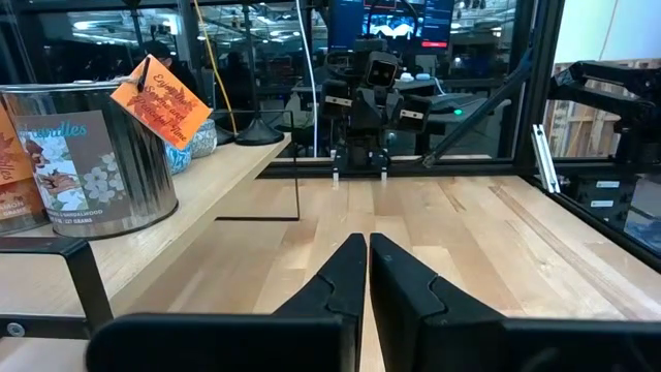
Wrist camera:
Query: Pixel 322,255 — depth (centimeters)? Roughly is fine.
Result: I'd estimate 46 cm.
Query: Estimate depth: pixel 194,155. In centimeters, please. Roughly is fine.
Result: Around 38 cm.
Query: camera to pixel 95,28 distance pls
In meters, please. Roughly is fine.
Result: Its depth is about 3.24 m.
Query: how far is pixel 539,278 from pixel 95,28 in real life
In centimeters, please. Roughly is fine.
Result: Roughly 419 cm in a straight line.
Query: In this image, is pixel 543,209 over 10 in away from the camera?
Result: yep
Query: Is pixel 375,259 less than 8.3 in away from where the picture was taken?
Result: yep
